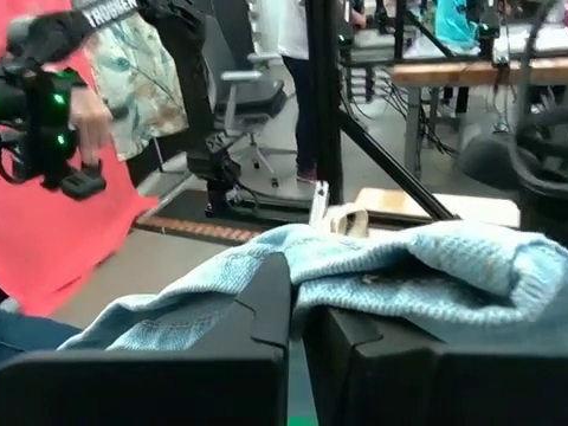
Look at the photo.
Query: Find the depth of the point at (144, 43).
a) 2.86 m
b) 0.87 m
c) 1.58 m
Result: a
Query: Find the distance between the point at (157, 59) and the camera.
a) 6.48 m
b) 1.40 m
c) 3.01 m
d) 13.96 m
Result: c
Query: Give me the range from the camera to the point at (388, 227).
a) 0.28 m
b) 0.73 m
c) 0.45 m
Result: b
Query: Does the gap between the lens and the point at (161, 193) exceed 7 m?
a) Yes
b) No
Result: b
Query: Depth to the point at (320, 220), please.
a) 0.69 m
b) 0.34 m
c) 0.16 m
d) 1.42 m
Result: a
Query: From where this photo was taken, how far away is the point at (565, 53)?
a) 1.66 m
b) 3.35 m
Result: a
